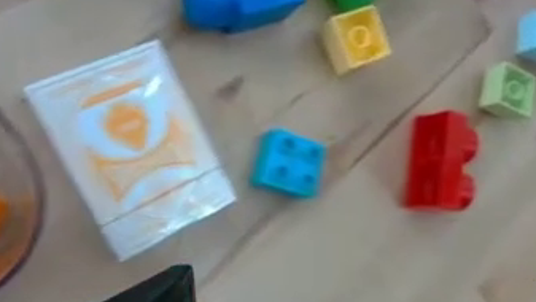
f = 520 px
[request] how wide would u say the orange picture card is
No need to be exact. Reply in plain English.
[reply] Somewhere near 7 cm.
